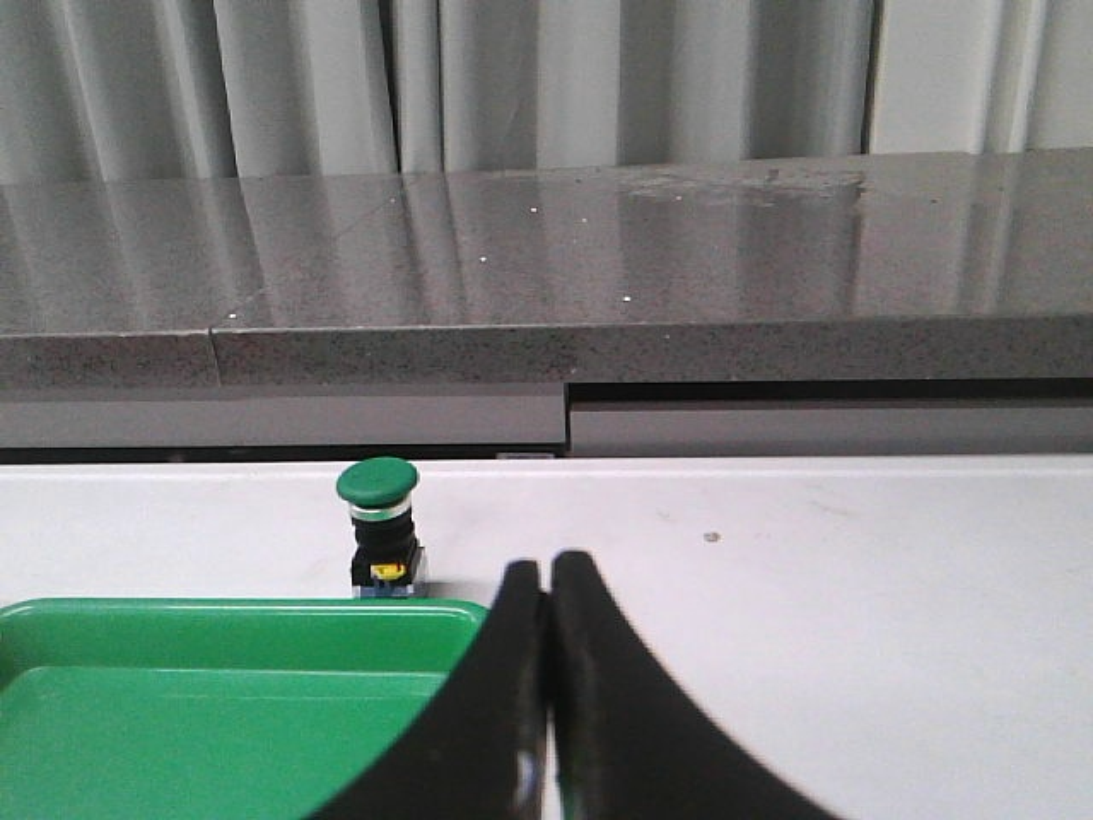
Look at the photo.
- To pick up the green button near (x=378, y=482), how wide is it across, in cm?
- Best guess: 3.7 centimetres.
